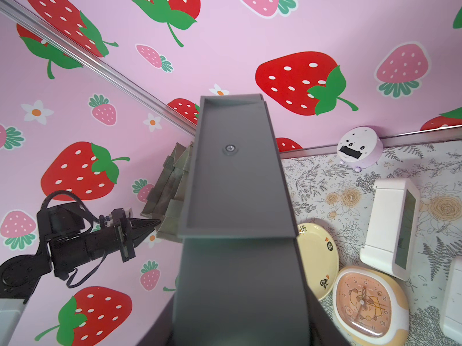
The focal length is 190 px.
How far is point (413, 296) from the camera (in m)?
0.29
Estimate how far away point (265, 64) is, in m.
0.40
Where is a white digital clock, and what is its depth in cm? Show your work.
Position in the image: (386, 250)
Edge pixels: (383, 272), (397, 178)
Size in the image = √((397 - 383)² + (272 - 178)²) = 95 px
Actual size ≈ 13.5 cm
Depth = focal length · actual size / size in the image = 190 · 13.5 / 95 = 27.0 cm
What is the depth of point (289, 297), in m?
0.06
